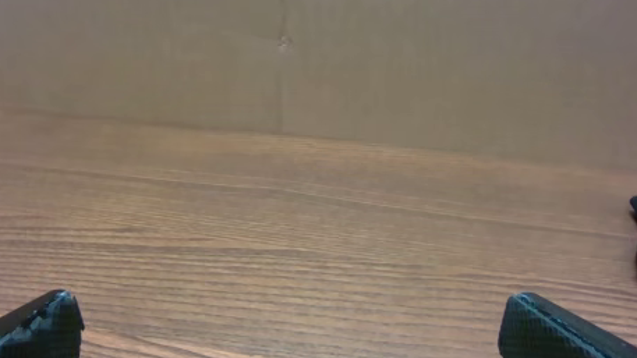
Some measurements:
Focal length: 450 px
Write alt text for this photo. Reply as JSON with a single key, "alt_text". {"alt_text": "A mostly bare wood-grain surface against a plain brownish backdrop, with dark gripper fingertips in the lower corners."}
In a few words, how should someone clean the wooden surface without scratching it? Wipe gently with a soft cloth.
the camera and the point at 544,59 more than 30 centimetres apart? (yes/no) yes
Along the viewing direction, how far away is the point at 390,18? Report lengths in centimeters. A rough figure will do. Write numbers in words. fifty-five centimetres
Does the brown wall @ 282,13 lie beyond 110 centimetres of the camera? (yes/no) no
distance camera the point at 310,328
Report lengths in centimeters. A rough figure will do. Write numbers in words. thirty-four centimetres
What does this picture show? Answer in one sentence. It shows a nearly empty brown wood-grain surface in front of a plain grey-brown backdrop, with two dark gripper fingertips at the bottom corners and a bit of something black at the right edge.
